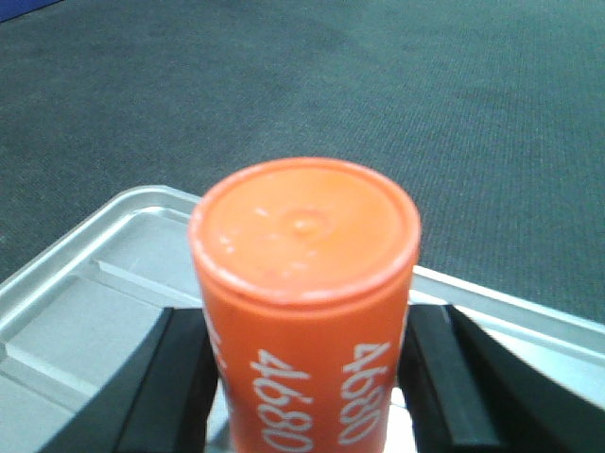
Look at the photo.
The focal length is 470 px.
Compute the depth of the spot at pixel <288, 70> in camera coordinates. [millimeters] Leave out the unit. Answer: 351
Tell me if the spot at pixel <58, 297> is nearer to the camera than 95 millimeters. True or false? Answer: False.
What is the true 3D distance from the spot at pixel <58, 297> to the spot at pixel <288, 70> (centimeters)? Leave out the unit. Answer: 23.7
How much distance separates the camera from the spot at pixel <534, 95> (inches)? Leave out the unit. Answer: 13.2
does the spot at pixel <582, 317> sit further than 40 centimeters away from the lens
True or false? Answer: False.
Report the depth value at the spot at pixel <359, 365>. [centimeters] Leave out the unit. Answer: 8.2
